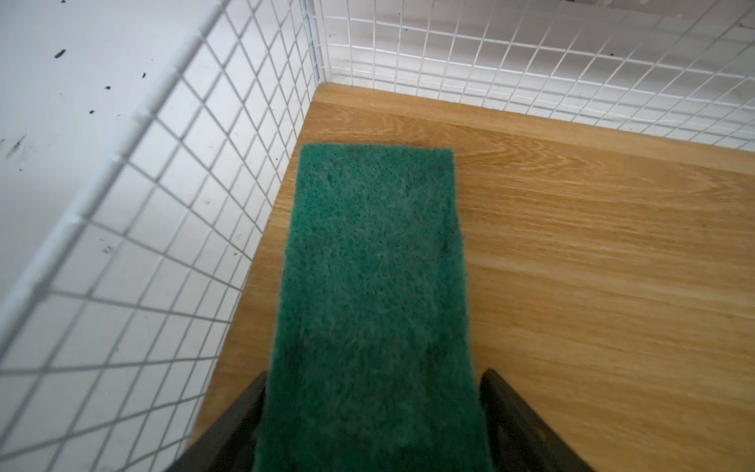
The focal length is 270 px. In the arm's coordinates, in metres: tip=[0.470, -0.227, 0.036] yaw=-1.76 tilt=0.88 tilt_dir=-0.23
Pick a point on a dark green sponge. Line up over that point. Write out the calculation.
Dark green sponge: at (373, 404)
Where the gripper would land: (373, 383)
Gap right in the picture: about -0.001 m
Gap up in the picture: about -0.004 m
Picture right, in the arm's axes = (cos(yaw), sin(yaw)) = (cos(-1.76), sin(-1.76)) = (-0.188, -0.982)
Picture up, in the arm's axes = (-sin(yaw), cos(yaw)) = (0.982, -0.188)
Move = gap right * picture right + gap up * picture up = -0.001 * (-0.188, -0.982) + (-0.004) * (0.982, -0.188) = (-0.004, 0.002) m
Target = tip + move = (0.470, -0.227) + (-0.004, 0.002) = (0.466, -0.225) m
Distance to move = sqrt((-0.004)^2 + 0.002^2) = 0.004 m
Already lined up (within 0.02 m)? 0.004 < 0.02, so yes
